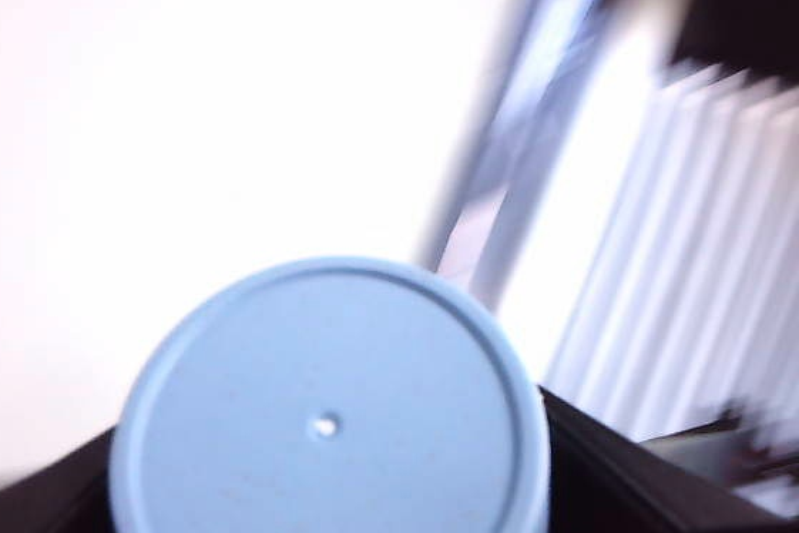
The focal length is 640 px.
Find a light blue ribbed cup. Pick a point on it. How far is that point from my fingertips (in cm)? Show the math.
Where the fingertips would meet: at (353, 402), depth ≈ 13.3 cm
Light blue ribbed cup: at (332, 445), depth ≈ 8.9 cm
Forward = object depth - fingertip depth = 8.9 - 13.3 = -4.4 cm
Right of the fingertips ≈ -0.3 cm
Down from the fingertips ≈ -0.3 cm
Total distance = √(forward² + right² + down²) = √((-4.4)² + (-0.3)² + (-0.3)²) = 4.4 cm
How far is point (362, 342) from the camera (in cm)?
9.7
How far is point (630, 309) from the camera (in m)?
1.578
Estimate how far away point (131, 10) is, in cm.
76.9
